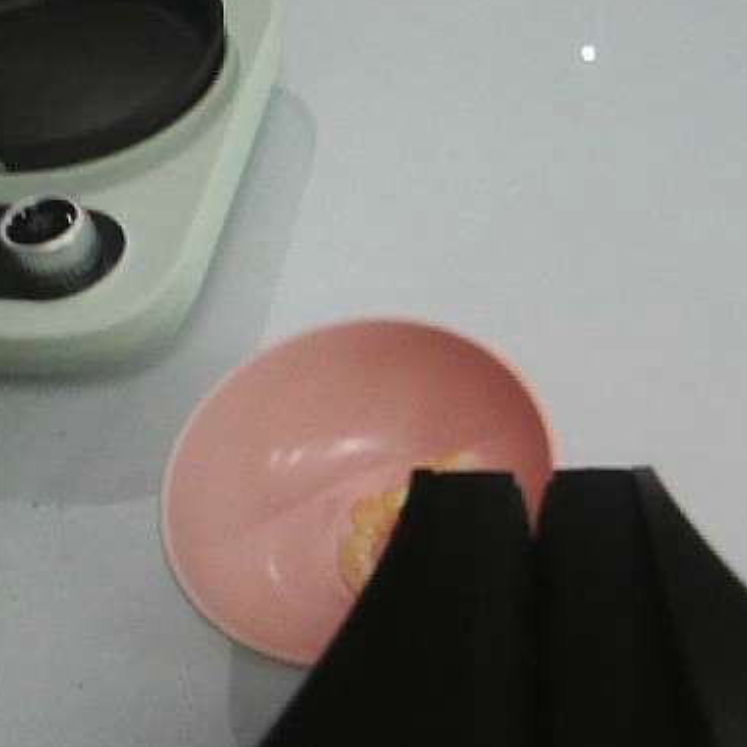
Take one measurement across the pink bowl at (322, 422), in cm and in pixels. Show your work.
Actual size ≈ 13.3 cm
Edges: (177, 577), (507, 365)
Apparent size = √((507 - 177)² + (577 - 365)²) = 392 px
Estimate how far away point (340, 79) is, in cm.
55.9
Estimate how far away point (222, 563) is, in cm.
33.8
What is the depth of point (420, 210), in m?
0.493
